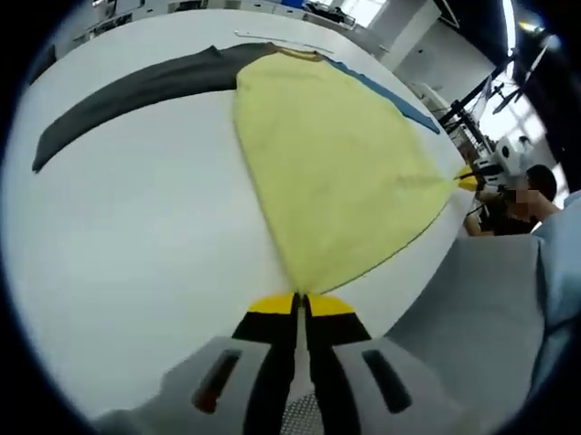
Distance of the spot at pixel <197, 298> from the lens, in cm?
10 cm from the camera.
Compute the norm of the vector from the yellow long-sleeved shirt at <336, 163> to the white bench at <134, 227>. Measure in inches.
Somewhere around 7 in.
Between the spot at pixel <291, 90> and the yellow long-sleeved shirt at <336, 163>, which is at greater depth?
Probably the spot at pixel <291, 90>.
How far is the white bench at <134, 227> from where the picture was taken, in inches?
Approximately 4 in.
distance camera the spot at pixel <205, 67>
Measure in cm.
It's about 19 cm away.
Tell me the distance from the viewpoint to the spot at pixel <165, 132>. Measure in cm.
The camera is 14 cm from the spot at pixel <165, 132>.
